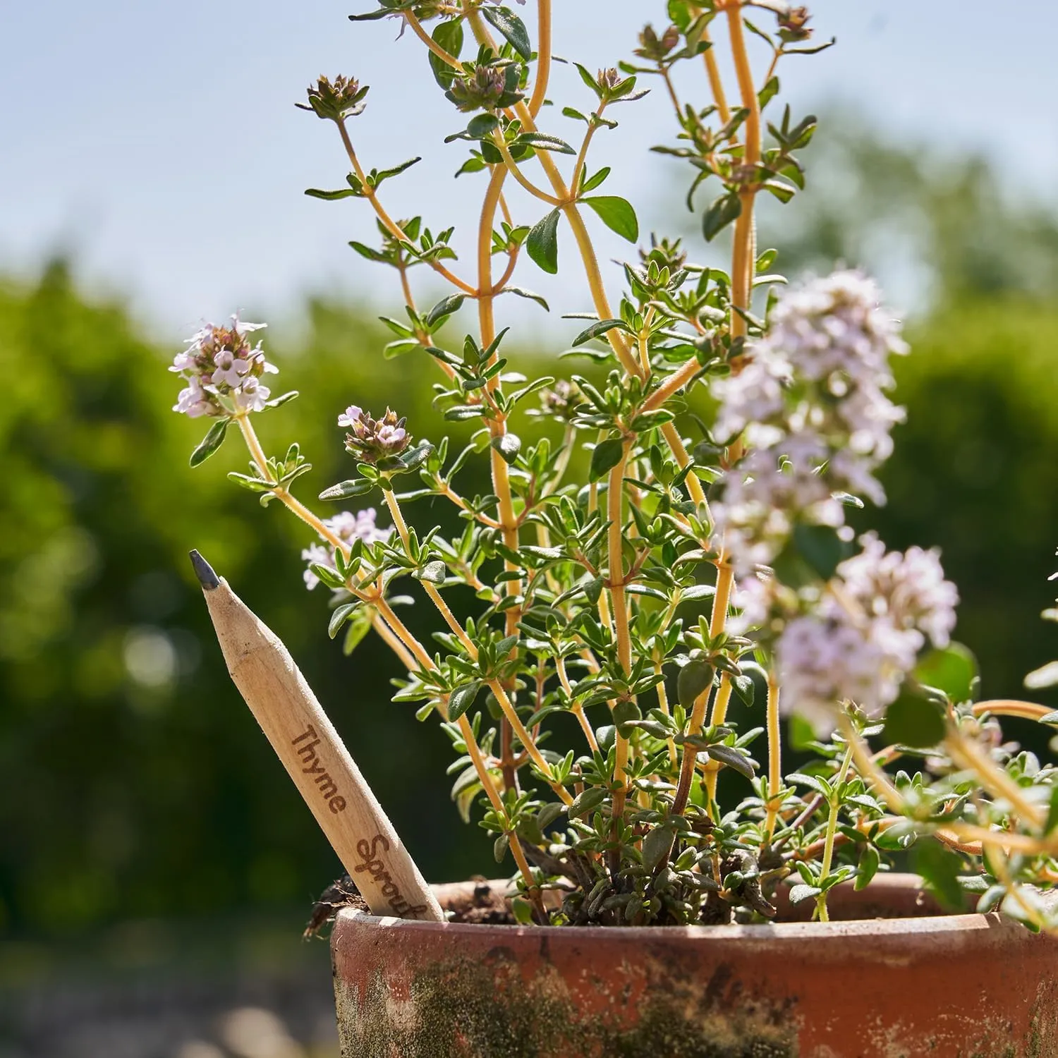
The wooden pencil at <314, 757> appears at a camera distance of 23.2 cm.
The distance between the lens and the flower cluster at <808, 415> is 17.2 cm.
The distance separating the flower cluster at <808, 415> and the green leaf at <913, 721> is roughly 2.9 cm.
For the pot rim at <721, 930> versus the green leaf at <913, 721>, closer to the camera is the green leaf.
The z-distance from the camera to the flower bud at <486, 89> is 21.9 cm.
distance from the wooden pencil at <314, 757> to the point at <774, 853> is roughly 5.9 cm
